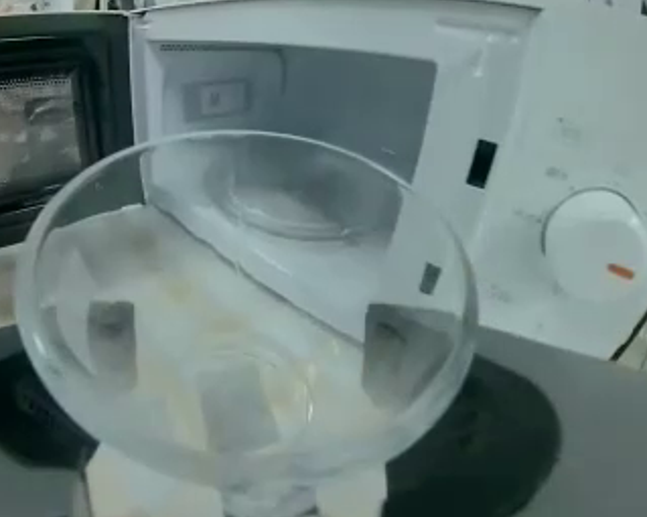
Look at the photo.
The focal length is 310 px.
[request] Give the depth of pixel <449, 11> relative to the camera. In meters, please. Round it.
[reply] 0.11 m
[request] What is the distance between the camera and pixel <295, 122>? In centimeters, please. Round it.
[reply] 47 cm
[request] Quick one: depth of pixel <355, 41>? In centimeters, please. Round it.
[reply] 14 cm
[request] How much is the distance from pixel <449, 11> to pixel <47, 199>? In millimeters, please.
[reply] 388 mm
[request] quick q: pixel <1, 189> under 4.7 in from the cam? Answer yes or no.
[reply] no
